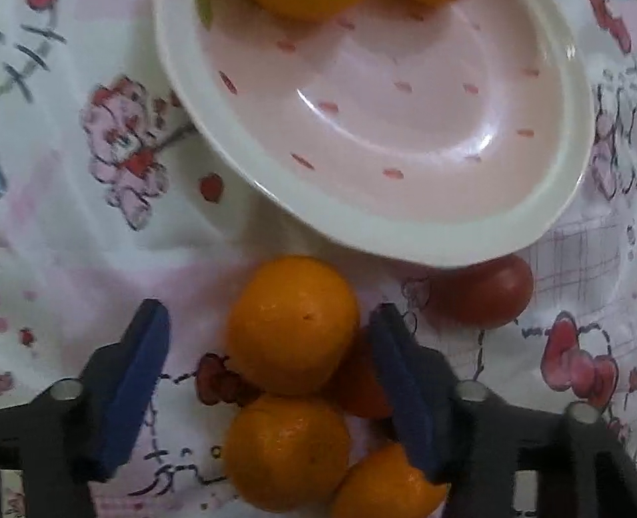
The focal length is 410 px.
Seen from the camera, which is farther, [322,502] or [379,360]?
[322,502]

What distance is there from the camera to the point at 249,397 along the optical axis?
138mm

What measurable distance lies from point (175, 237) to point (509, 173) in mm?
135

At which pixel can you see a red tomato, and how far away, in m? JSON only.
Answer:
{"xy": [484, 292], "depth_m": 0.141}

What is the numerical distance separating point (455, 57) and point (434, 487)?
17.9cm

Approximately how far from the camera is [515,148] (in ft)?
0.54

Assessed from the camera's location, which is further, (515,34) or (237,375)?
(515,34)

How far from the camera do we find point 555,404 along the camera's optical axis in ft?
0.53

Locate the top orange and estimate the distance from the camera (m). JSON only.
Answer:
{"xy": [291, 324], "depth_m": 0.113}

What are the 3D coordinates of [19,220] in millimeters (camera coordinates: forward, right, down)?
(105, -94, -9)

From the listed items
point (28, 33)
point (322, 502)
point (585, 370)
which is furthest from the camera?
point (585, 370)

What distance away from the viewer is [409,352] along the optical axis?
0.10 metres

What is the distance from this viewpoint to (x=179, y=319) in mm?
130

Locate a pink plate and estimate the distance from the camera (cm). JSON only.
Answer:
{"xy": [399, 241], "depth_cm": 12.8}

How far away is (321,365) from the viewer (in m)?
0.12

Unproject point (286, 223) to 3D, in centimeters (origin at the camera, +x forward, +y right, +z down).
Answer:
(14.2, -1.1, -1.2)

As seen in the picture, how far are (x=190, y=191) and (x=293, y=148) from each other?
0.04 m

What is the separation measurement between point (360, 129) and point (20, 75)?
128 mm

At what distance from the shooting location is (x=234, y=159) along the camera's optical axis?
11.4 cm

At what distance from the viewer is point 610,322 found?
173 mm
